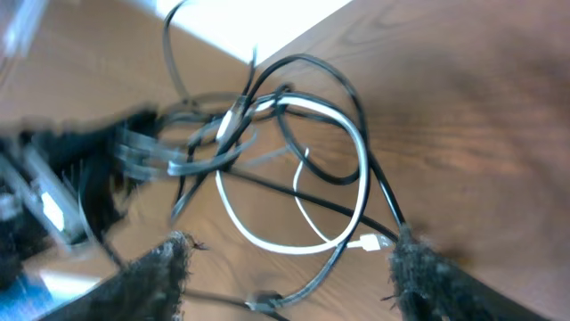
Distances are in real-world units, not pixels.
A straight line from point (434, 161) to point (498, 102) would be 7.7 centimetres long.
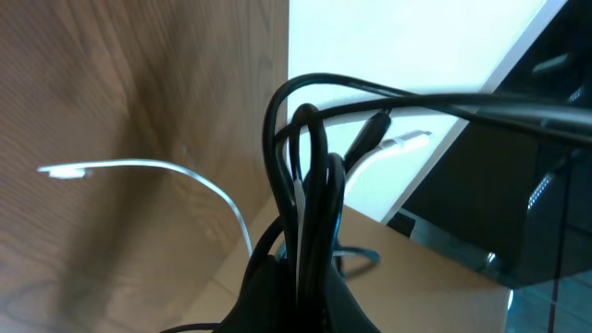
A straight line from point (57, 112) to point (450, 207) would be 107.8 centimetres long.
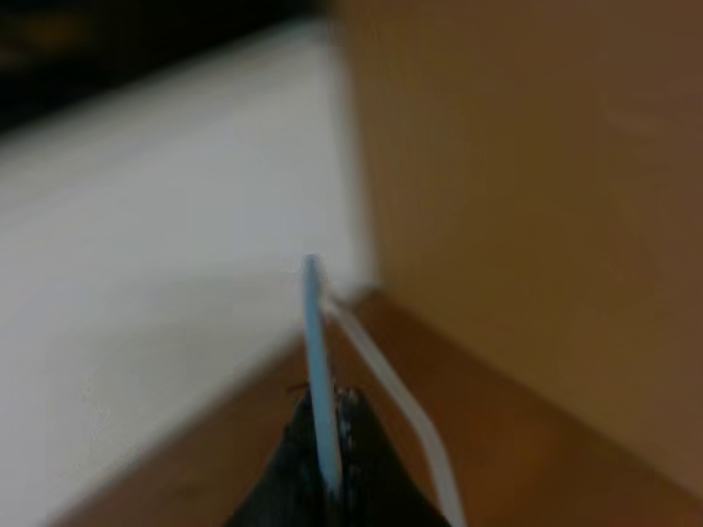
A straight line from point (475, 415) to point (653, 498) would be 18.8 centimetres long.
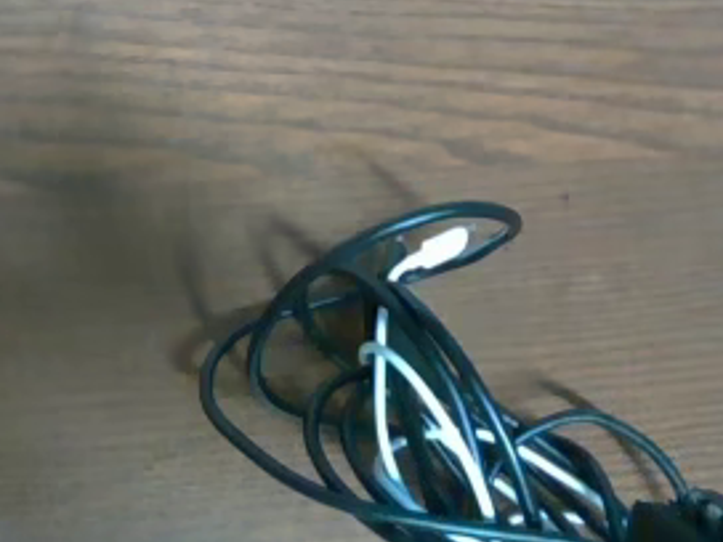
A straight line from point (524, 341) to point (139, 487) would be 15.5 centimetres long.
